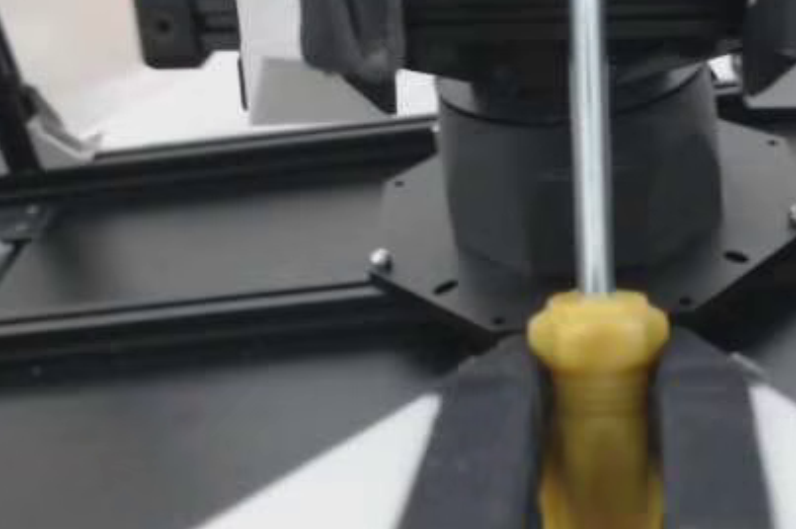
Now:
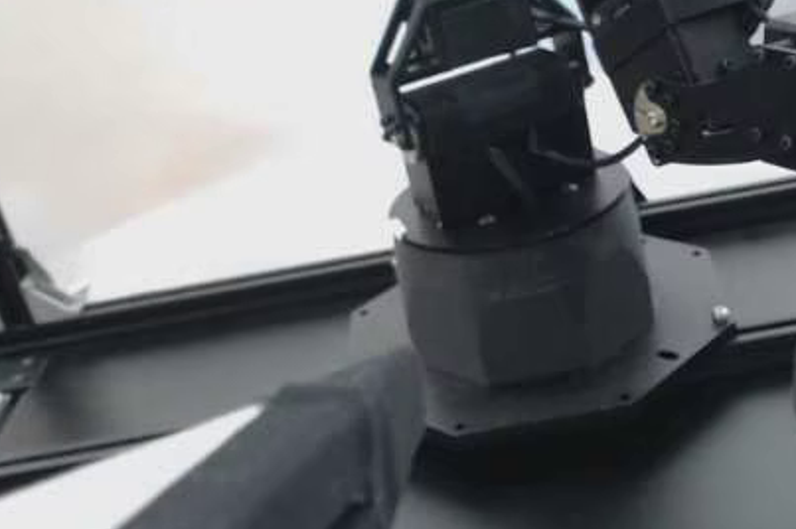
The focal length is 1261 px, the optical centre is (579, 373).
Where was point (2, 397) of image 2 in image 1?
[4, 247]
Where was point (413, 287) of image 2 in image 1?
[456, 160]
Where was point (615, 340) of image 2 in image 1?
[677, 236]
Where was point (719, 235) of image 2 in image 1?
out of view
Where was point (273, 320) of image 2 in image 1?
[300, 184]
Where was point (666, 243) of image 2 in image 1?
[740, 130]
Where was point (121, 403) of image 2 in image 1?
[133, 263]
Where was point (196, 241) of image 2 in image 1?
[221, 90]
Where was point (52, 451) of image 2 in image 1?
[49, 313]
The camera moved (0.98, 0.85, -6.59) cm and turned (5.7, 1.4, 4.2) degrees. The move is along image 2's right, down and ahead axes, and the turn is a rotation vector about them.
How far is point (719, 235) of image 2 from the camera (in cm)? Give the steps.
In image 1: out of view, so can't triangulate
Depth: about 79.1 cm
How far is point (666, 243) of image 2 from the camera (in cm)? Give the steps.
In image 1: (740, 130)
Lens distortion: small
Corrected for the turn = (740, 130) rotated by (-5.7, -1.4, -4.2) degrees = (693, 249)
Shift in x = 693 - 666 = 27 px
Pixels from centre = 693 - 579 = 114 px
Depth = (focal length * move right - pixels from centre * move ahead) / shift = (1261 * 0.98 - 114 * (-6.59)) / 27 = (1235.78 - (-751.26)) / 27 = 1987.04 / 27 = 73.6 cm
